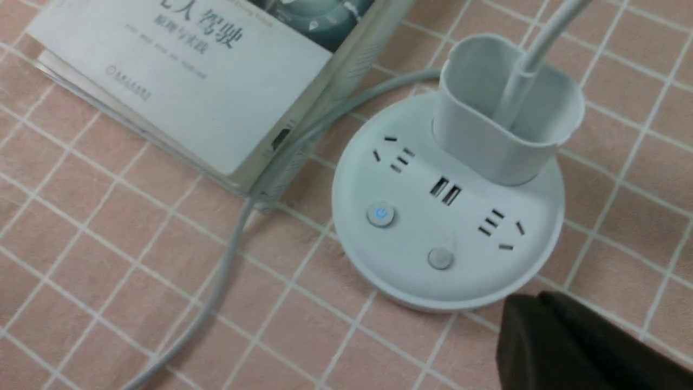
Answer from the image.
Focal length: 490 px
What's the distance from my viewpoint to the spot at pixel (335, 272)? Estimated at 30.6 centimeters.
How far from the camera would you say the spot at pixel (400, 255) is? 27.6 centimeters from the camera.
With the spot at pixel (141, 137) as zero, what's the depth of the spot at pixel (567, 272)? Approximately -4.8 centimeters.
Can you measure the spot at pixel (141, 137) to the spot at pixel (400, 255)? Straight line: 20.1 centimeters.
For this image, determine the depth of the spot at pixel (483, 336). Roughly 28.8 centimeters.
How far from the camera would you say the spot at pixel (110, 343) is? It's roughly 30.4 centimeters from the lens.
